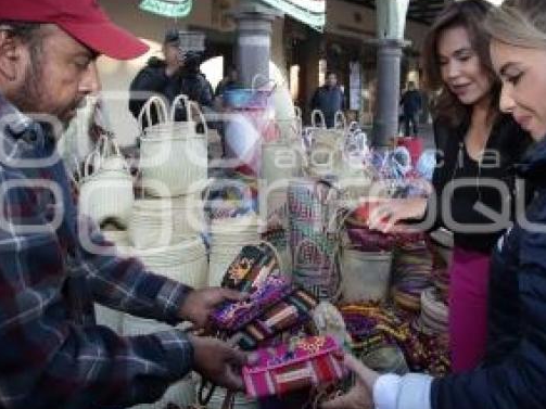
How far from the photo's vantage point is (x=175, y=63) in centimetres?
497

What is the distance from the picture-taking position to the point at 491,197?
1816 mm

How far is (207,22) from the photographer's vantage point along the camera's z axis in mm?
10479

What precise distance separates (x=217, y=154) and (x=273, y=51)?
8510 mm

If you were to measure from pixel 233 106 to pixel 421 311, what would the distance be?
2191 mm

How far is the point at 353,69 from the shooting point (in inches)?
629

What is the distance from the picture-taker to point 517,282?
1078mm

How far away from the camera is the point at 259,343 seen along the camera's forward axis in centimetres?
148

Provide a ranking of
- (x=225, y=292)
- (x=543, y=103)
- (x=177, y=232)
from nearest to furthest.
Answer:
(x=543, y=103) → (x=225, y=292) → (x=177, y=232)

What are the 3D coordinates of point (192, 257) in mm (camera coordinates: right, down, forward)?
(-364, 240, 2542)

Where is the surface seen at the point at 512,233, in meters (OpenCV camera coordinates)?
(0.49, 0.06, 1.10)

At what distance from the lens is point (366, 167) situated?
3.44 metres

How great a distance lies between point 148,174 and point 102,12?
1643mm

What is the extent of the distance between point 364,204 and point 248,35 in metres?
4.67

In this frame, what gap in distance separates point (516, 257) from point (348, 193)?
6.17ft

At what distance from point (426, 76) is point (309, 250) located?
0.92 metres

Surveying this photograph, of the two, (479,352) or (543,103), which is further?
(479,352)

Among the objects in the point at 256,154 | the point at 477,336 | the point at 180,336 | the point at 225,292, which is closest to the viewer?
the point at 180,336

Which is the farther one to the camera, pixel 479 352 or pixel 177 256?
pixel 177 256

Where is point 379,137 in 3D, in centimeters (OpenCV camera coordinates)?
(213, -135, 1079)

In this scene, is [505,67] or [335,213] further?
[335,213]

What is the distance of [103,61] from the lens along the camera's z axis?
8.47 metres

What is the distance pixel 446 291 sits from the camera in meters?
2.36
